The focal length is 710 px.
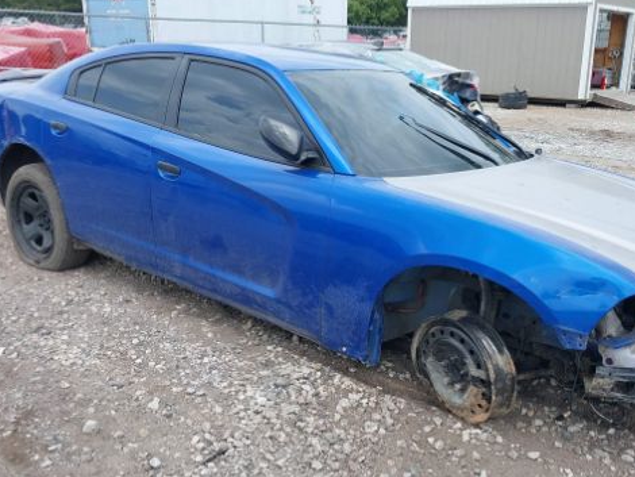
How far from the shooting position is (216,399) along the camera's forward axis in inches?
133

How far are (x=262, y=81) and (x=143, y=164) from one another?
84 centimetres

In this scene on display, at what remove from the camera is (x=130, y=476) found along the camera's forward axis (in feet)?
9.30

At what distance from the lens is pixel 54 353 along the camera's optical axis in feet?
12.6

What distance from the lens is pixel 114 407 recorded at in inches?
130

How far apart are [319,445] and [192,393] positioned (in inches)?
28.8

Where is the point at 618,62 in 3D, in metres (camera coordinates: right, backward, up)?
(9.25, -21.36, 5.41)

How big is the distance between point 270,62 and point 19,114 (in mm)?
2048

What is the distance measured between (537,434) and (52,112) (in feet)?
11.3

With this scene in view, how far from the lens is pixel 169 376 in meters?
3.60

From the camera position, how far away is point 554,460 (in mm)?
2929

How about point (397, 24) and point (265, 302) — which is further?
point (397, 24)

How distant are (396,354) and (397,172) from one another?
1.08m

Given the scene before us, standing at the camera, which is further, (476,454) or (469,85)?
(469,85)

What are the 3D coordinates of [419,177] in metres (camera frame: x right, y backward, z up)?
(0.48, -3.31, 0.29)

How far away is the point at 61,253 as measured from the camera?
483 centimetres

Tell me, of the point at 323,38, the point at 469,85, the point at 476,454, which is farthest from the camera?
the point at 323,38

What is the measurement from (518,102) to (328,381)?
15.7 meters

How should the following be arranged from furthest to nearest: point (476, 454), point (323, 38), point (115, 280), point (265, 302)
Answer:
point (323, 38) > point (115, 280) > point (265, 302) > point (476, 454)

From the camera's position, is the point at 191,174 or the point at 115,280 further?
the point at 115,280

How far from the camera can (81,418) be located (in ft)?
10.6

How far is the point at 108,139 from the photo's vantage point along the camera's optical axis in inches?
164

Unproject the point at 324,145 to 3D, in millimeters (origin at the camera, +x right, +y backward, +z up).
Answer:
(36, -3352, 439)
